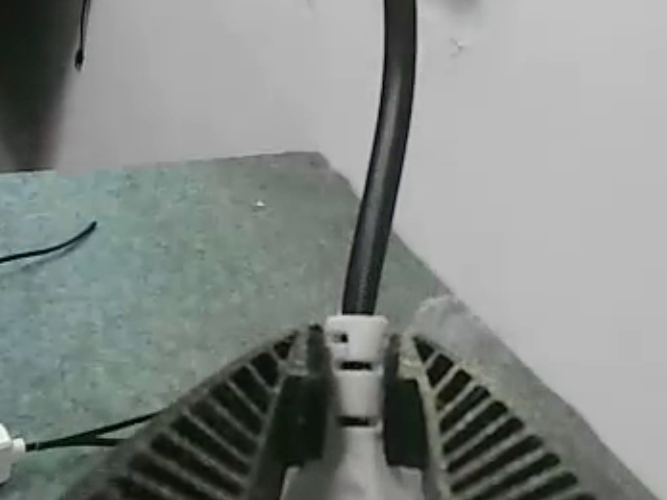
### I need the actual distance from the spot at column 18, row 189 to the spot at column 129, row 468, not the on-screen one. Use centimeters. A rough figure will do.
61 cm

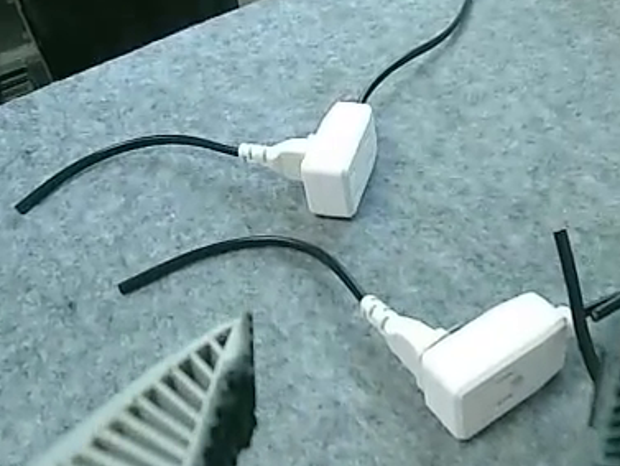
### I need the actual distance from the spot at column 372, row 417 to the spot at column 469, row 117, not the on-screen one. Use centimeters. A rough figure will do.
17 cm

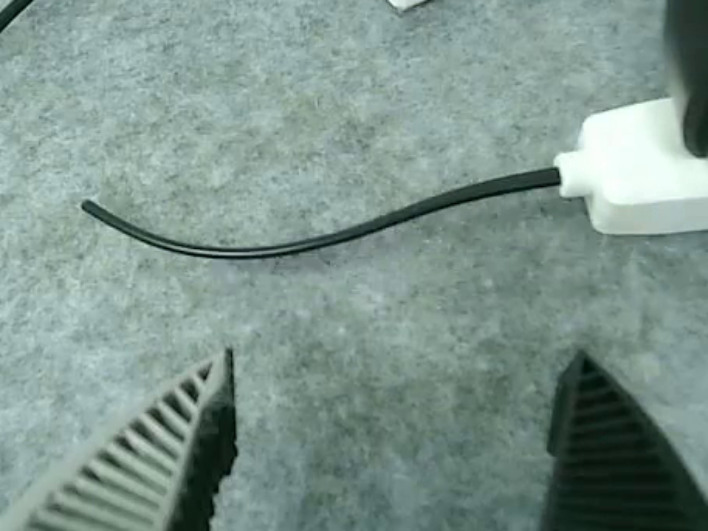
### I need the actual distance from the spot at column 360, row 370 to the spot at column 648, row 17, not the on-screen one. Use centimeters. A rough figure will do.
13 cm

